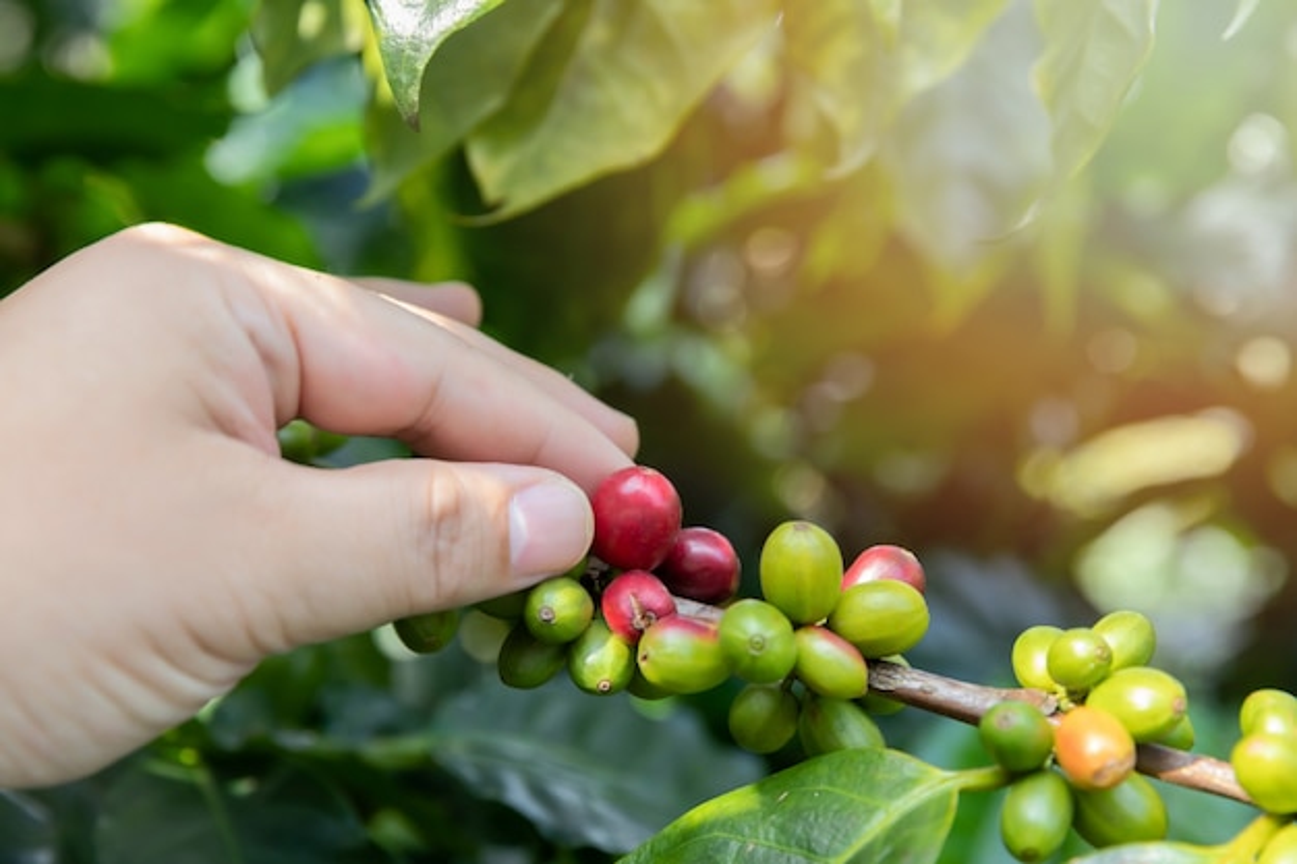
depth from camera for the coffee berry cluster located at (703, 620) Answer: Roughly 0.337 m
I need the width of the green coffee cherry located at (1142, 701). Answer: Roughly 0.011 m
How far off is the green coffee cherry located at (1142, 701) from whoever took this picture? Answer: Roughly 0.309 m
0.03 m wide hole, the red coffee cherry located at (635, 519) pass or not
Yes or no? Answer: Yes
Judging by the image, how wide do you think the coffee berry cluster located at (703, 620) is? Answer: Roughly 0.032 m
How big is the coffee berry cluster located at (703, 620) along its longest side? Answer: Roughly 0.081 m
